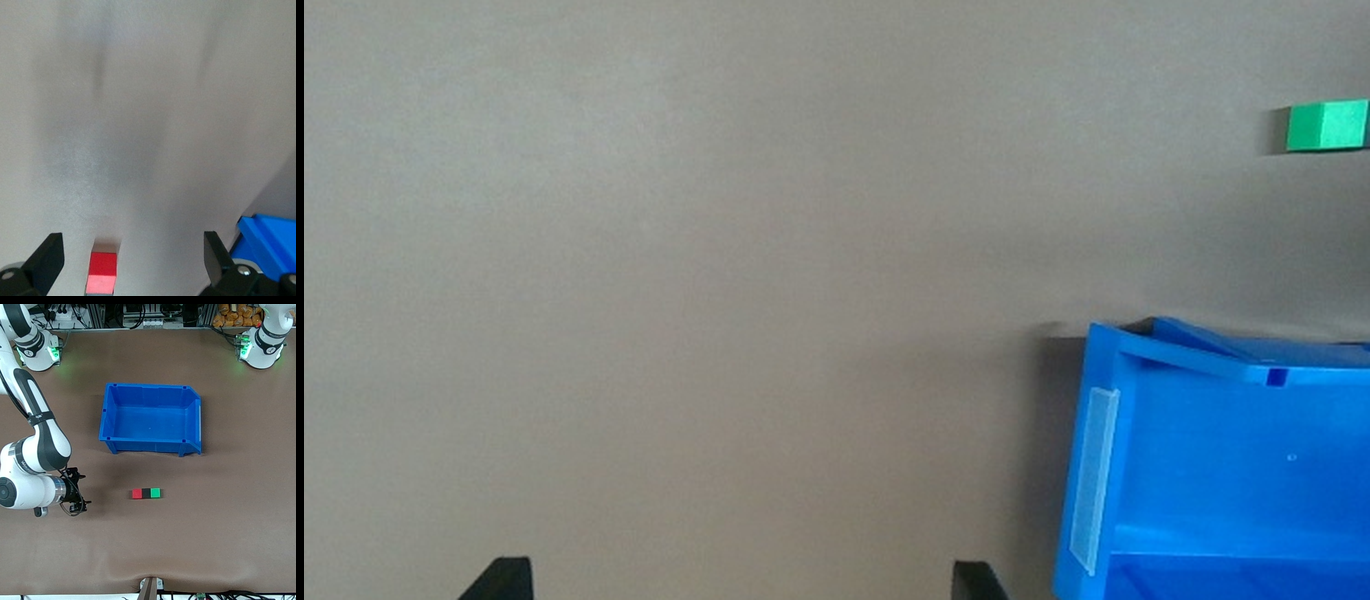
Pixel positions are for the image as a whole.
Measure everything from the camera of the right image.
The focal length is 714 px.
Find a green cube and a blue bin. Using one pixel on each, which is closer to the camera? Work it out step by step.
Green cube: at (1324, 125), depth: about 52.2 cm
Blue bin: at (1224, 478), depth: about 62.0 cm
Depths: 52.2 < 62.0
Closer: green cube
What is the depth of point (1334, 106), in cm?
51.6
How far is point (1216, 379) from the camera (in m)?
0.602
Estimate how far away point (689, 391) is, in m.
0.615
